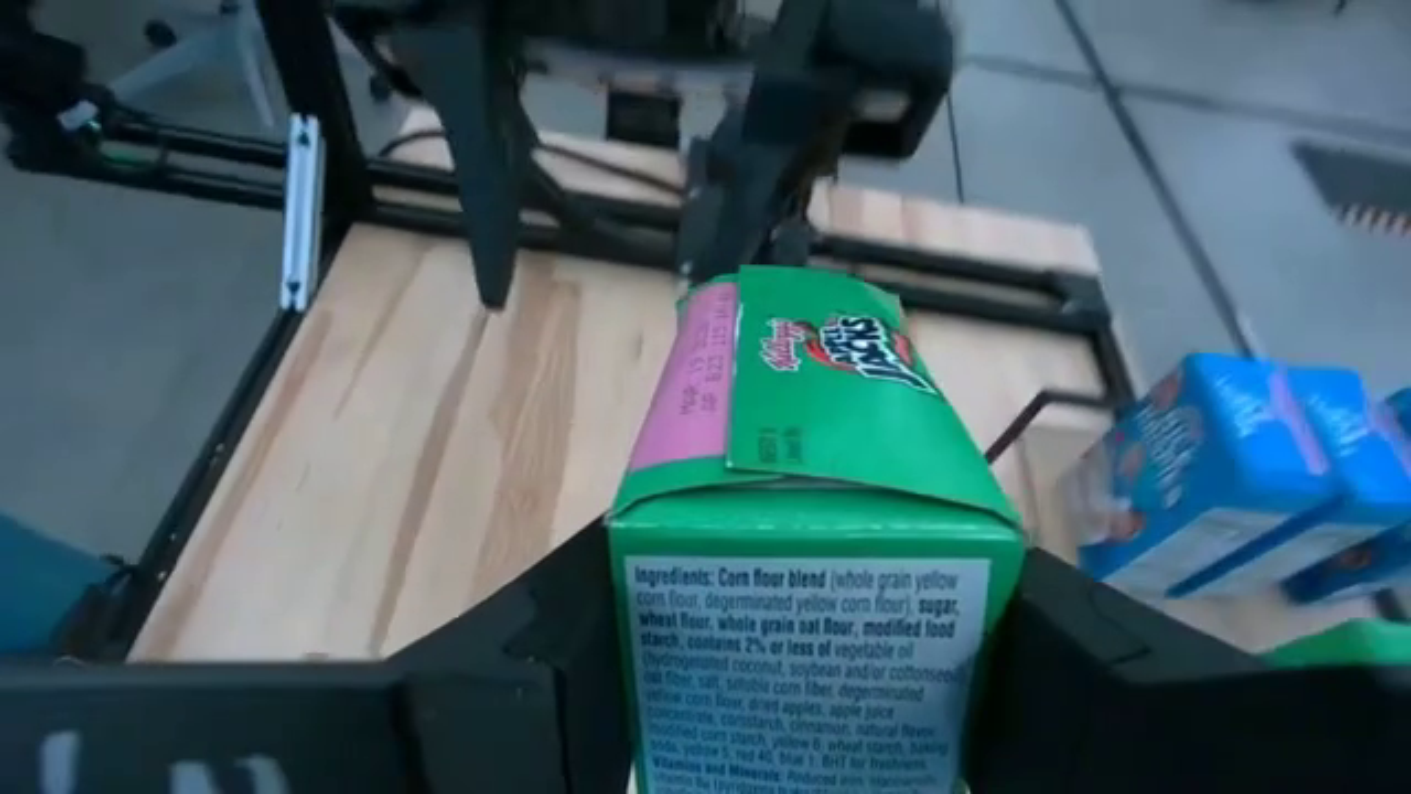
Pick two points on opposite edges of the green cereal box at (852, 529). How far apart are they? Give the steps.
True size ≈ 4.2 cm
Edge pixels: (609, 529), (1019, 529)
Size in pixels = 1019 − 609 = 410 px
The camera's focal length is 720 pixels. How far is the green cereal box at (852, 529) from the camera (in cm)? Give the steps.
Depth = focal length × true size ÷ size in pixels = 720 × 4.2 ÷ 410 = 7.4 cm
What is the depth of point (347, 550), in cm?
48.6
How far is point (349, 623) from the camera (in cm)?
45.9
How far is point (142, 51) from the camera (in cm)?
195.8
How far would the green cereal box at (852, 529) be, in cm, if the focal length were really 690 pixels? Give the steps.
Depth = focal length × true size ÷ size in pixels = 690 × 4.2 ÷ 410 = 7.1 cm
